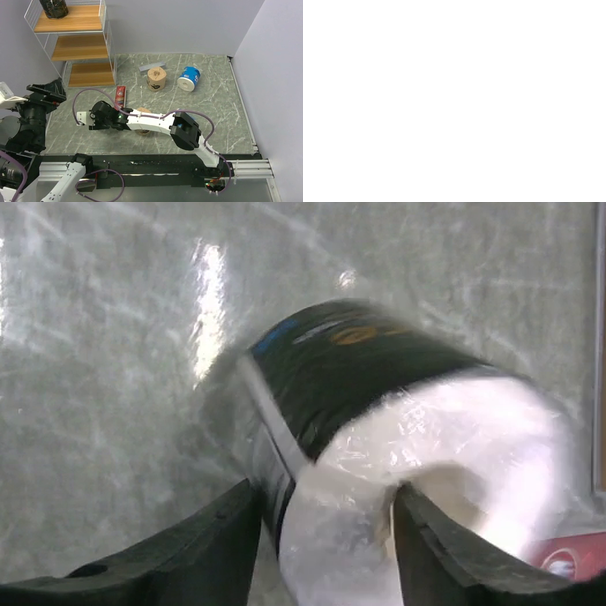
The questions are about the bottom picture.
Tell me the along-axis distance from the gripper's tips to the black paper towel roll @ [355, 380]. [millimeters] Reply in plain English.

The forward distance from the fingertips along the gripper's axis to the black paper towel roll @ [355, 380] is 19 millimeters.

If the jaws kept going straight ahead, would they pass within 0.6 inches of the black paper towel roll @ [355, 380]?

No.

